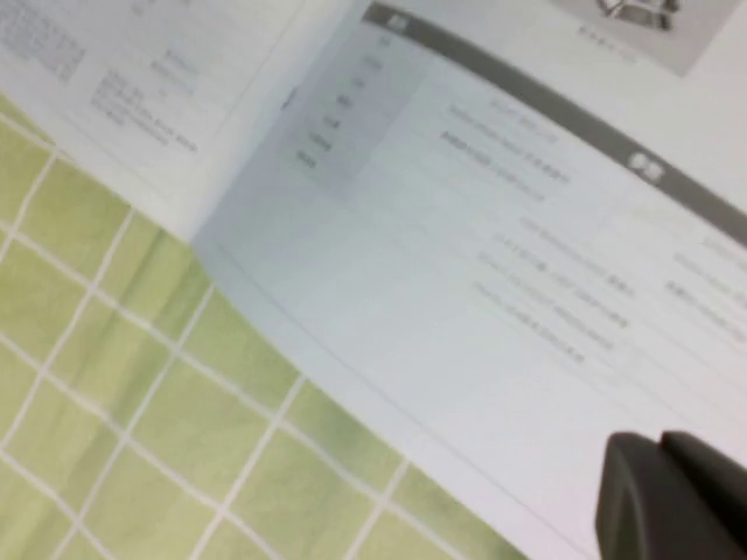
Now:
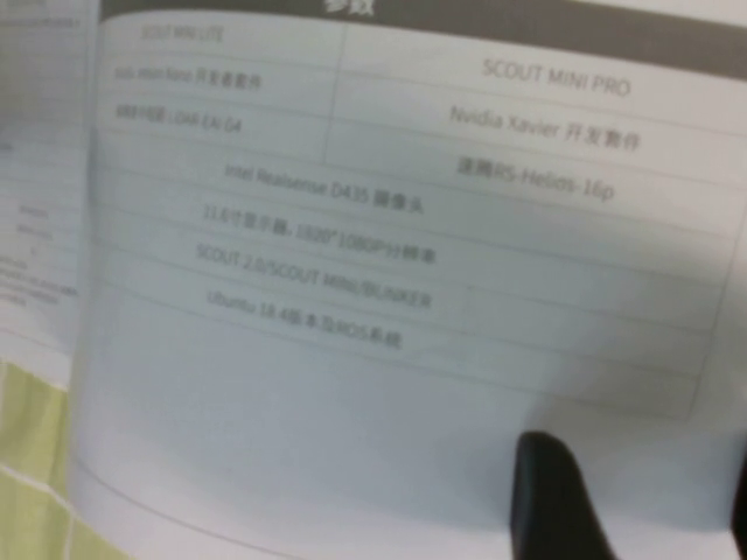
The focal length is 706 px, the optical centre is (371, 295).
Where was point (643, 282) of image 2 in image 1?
out of view
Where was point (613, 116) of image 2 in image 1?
out of view
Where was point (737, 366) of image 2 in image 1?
out of view
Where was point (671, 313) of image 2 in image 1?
out of view
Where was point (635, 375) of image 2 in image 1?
out of view
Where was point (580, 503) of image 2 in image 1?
on the gripper
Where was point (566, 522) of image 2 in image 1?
on the gripper
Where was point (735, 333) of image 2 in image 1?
out of view
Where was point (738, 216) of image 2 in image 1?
out of view
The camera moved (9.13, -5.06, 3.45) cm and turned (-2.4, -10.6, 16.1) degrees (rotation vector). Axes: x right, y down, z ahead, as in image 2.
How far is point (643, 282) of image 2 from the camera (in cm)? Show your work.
Match in image 1: out of view, so can't triangulate
Estimated depth ≈ 12.4 cm
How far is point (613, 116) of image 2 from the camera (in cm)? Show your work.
Match in image 1: out of view, so can't triangulate
Estimated depth ≈ 12.1 cm
